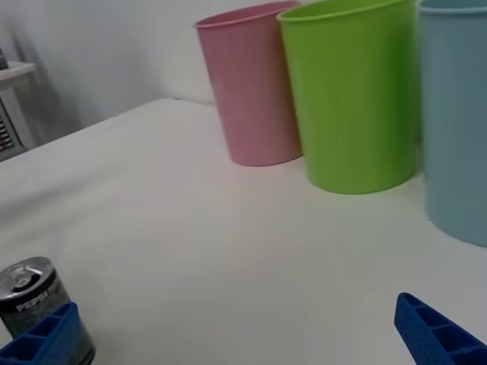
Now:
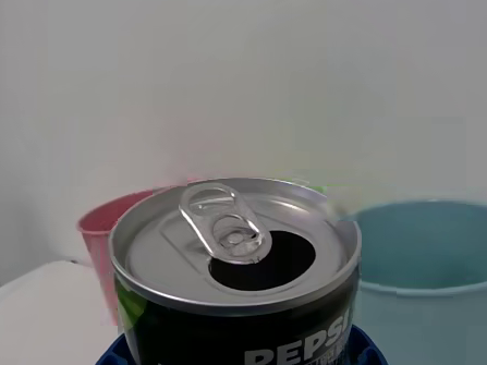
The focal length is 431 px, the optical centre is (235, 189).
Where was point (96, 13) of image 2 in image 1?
out of view
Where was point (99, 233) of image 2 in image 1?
[215, 24]
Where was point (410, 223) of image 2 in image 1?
out of view
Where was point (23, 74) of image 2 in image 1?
out of view
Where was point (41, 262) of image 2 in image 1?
[148, 102]
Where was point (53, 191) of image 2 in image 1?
[162, 28]
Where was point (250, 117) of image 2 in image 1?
out of view
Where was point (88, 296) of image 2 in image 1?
[192, 120]
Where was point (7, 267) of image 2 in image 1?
[116, 112]
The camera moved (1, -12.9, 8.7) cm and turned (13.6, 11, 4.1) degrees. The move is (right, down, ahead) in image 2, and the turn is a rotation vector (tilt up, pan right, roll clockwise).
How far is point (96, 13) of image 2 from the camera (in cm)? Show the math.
Match in image 1: out of view, so can't triangulate
Depth ≈ 68.3 cm
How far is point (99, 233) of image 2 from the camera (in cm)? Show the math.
Match in image 1: (215, 24)
Lens distortion: small
Without the rotation = (215, 24) rotated by (-13.6, -11, -4.1) degrees = (126, 135)
Parallax in y = 135 - 233 = -98 px
Pixels from centre = 135 - 189 = -54 px
Depth = (focal length * move down - pixels from centre * move ahead) / parallax = (431 * (-12.9) - (-54) * 8.7) / (-98) = (-5559.9 - (-469.8)) / (-98) = -5090.1 / (-98) = 51.9 cm
